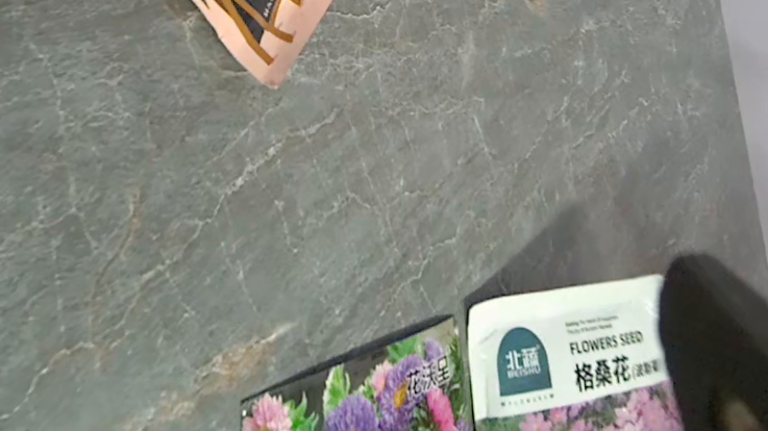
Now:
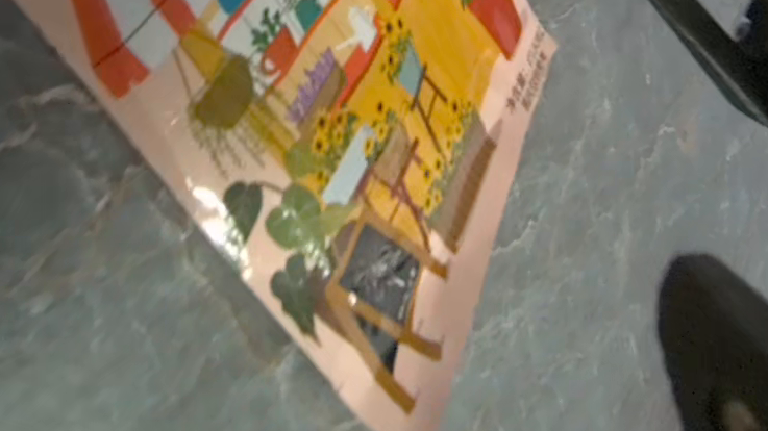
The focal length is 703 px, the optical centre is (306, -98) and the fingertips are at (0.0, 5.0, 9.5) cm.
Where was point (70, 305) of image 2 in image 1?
out of view
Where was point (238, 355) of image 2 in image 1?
[159, 4]
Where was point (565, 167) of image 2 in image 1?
out of view
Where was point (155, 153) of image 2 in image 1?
out of view
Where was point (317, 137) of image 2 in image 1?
out of view
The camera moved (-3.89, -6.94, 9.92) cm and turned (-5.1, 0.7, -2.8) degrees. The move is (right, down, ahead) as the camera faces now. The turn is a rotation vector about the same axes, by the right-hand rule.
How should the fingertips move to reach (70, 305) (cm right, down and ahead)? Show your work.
Match in image 1: out of view, so can't triangulate
Depth ≈ 10.8 cm
Right of the camera ≈ -3.6 cm
Down from the camera ≈ 5.8 cm
Offset = (right, down, depth) − fingertips = (-3.6, 5.8, 10.8) − (0.0, 5.0, 9.5) = (-3.6, 0.8, 1.3) cm
Would closing now pinch that exact spot? maybe
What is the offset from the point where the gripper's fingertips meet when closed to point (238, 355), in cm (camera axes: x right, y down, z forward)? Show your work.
Match in image 1: (159, 4)
Lens distortion: small
Without the rotation = (159, 4) rotated by (5.1, -0.7, 2.8) degrees = (148, -66)
Parallax in y = -66 − 355 = -421 px
Pixels from centre = -66 − (-98) = 32 px
Depth = (focal length × move down − pixels from centre × move ahead) / parallax = (703 × (-6.94) − 32 × 9.92) / (-421) = (-4878.82 − 317.44) / (-421) = -5196.26 / (-421) = 12.3 cm
Right of the camera ≈ -1.2 cm
Down from the camera ≈ 7.4 cm
Offset = (right, down, depth) − fingertips = (-1.2, 7.4, 12.3) − (0.0, 5.0, 9.5) = (-1.2, 2.4, 2.8) cm
Would closing now pinch that exact spot? no
